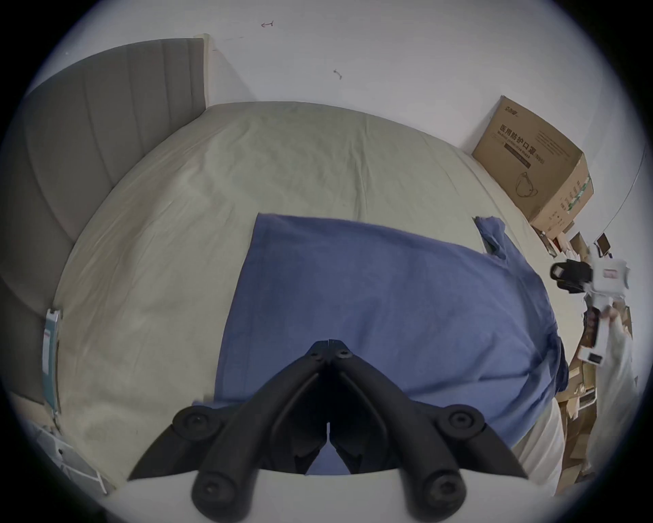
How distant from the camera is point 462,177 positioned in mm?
526

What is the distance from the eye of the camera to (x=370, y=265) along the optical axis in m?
0.23

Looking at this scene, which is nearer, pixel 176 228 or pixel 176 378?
pixel 176 378

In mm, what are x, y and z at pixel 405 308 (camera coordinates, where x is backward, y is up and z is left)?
(-213, -55, -93)

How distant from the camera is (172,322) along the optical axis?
14.9cm

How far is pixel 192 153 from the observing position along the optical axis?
0.32m

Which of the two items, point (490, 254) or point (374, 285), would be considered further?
point (490, 254)

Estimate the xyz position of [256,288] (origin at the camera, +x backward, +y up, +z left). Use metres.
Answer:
(-0.191, -0.027, 0.073)

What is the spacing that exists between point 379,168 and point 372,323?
34.1 centimetres

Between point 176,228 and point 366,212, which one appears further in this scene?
point 366,212

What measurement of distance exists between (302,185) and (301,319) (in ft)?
0.70

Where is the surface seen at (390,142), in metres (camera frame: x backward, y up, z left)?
(-0.517, 0.380, -0.202)

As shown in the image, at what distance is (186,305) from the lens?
0.16 metres

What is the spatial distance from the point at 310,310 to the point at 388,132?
0.71 m

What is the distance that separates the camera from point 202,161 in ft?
0.99

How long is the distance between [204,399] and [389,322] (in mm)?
203

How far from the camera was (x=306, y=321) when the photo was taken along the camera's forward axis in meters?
0.18

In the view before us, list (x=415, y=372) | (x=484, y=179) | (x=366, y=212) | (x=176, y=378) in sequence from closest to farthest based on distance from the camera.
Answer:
1. (x=176, y=378)
2. (x=415, y=372)
3. (x=366, y=212)
4. (x=484, y=179)

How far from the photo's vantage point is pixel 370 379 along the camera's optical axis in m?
0.07

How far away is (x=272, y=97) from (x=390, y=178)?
747 mm

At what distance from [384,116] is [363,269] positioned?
939 mm

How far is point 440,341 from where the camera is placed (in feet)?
0.65

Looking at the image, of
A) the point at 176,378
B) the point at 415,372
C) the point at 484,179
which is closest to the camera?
the point at 176,378
